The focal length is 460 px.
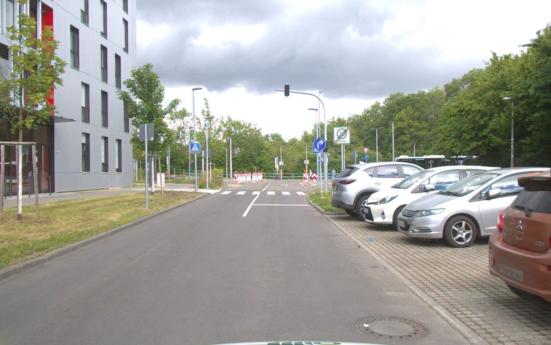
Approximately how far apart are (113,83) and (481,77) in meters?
23.0

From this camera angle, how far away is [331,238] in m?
10.7

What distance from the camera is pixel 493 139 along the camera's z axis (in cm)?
2155

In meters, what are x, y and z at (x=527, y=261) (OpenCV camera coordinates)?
(2.44, 0.86, 4.58)

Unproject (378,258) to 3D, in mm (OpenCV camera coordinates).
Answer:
(1693, 1457, 7985)

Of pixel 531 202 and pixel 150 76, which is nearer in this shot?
pixel 531 202

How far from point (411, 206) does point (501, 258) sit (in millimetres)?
4583

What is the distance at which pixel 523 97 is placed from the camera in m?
16.5

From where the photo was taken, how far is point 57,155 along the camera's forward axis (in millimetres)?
24160

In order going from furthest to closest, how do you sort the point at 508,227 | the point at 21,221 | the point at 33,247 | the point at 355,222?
the point at 355,222
the point at 21,221
the point at 33,247
the point at 508,227

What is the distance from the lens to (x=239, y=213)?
16734mm

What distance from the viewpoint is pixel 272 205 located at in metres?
21.0

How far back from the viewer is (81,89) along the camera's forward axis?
88.6 feet

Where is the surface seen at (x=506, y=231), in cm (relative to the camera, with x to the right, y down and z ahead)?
(255, 66, 522)

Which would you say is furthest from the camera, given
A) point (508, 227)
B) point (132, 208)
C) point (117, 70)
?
point (117, 70)

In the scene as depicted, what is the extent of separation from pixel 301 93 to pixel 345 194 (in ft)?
43.2

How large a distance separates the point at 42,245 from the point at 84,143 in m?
20.6

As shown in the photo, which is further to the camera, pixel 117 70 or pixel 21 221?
pixel 117 70

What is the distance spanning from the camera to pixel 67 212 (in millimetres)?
14023

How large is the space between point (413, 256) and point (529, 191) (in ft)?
10.6

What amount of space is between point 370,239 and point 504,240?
16.6ft

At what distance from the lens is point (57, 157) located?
24.1 metres

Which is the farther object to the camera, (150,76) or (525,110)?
(150,76)
